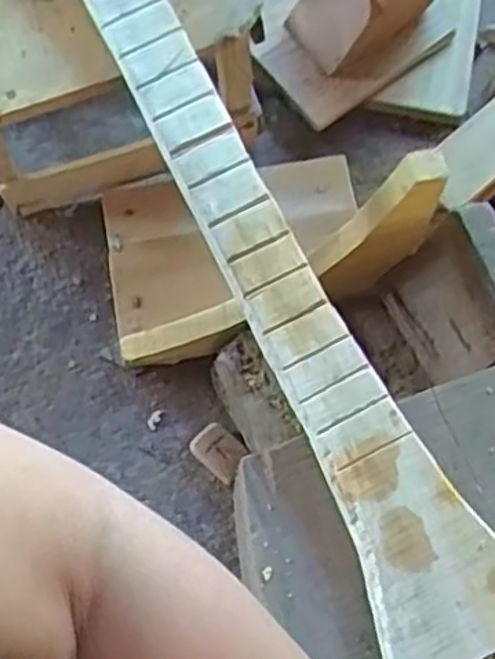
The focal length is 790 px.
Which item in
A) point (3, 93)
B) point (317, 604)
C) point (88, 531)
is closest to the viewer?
point (88, 531)

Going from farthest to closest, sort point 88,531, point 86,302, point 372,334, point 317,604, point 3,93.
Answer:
point 86,302, point 372,334, point 3,93, point 317,604, point 88,531

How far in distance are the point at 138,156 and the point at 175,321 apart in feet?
0.47

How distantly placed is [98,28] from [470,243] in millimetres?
257

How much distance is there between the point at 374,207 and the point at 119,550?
33.4 cm

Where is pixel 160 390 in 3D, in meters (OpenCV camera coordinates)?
(-0.069, 0.050, 0.625)

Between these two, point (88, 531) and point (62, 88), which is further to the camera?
point (62, 88)

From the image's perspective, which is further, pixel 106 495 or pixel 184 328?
pixel 184 328

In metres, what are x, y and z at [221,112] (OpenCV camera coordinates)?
(-0.016, -0.120, 0.484)

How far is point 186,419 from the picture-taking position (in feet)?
2.01

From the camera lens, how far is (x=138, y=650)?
21.6cm

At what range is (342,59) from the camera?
709mm

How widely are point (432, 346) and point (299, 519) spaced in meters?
0.18

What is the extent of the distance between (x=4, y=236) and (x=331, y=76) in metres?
0.30

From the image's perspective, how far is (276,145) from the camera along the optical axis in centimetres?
70.9

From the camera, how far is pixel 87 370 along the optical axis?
0.63m

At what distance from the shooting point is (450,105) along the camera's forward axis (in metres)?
0.73

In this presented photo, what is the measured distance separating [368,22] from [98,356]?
0.35m

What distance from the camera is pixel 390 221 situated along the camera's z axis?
50.0 centimetres

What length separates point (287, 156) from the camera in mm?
706

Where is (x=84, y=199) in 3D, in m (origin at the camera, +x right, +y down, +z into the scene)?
(-0.136, -0.104, 0.686)

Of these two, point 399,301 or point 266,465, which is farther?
point 399,301

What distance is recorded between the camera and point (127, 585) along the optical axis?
0.22 metres
